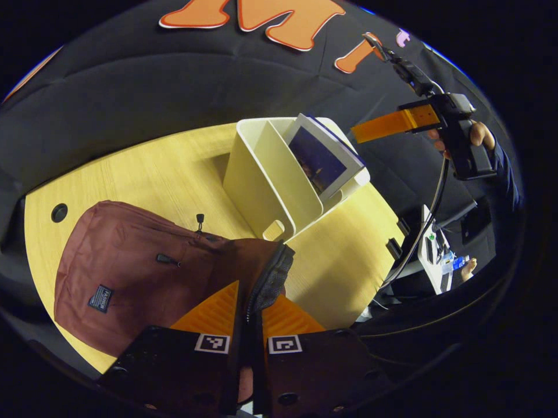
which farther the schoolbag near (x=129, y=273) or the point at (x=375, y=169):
the point at (x=375, y=169)
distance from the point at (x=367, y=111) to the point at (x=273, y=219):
115.1 centimetres
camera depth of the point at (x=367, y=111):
96.3 centimetres
